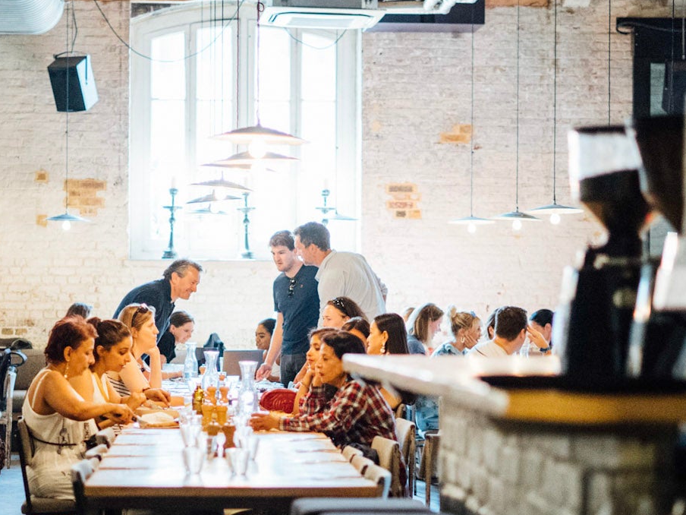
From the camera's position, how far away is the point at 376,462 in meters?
4.91

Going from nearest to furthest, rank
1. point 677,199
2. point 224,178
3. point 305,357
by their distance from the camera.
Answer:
point 677,199
point 305,357
point 224,178

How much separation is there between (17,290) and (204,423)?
25.8 ft

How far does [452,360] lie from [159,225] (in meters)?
10.0

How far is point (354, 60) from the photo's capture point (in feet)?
44.9

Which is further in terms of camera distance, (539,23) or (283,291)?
(539,23)

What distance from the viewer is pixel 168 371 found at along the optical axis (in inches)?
371

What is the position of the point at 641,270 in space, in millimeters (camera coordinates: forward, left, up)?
(2437, -535, -24)

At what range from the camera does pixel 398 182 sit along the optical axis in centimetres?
1342

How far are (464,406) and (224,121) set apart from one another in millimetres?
10852

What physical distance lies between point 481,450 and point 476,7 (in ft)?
34.9

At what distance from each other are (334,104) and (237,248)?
1.78 m

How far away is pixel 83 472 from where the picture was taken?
165 inches

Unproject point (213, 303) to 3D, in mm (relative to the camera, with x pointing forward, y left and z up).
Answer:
(13145, 1286, -455)

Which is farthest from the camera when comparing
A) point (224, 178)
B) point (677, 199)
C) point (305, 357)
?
point (224, 178)

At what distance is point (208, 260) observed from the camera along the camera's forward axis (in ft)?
43.2

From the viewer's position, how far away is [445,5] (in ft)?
34.6

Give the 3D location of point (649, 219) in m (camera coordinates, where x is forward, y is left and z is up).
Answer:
(2.60, -0.58, 0.07)

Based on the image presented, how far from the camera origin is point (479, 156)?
13558 millimetres

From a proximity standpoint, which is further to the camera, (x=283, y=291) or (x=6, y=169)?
(x=6, y=169)

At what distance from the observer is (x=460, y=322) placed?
9.33 metres

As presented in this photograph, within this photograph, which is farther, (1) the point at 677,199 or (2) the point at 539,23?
(2) the point at 539,23

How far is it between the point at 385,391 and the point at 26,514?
163cm
